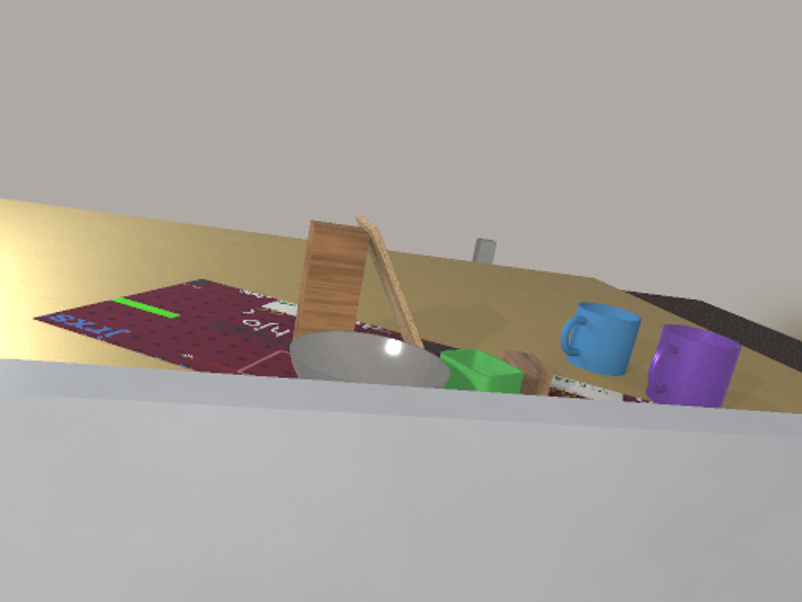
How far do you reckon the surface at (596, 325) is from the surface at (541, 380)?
16.7 cm
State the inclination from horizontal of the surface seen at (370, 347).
66°
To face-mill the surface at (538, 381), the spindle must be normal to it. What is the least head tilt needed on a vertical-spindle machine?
90°
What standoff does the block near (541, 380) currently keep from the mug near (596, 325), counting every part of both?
8.3 cm
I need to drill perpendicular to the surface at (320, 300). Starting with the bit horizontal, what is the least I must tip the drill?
0°
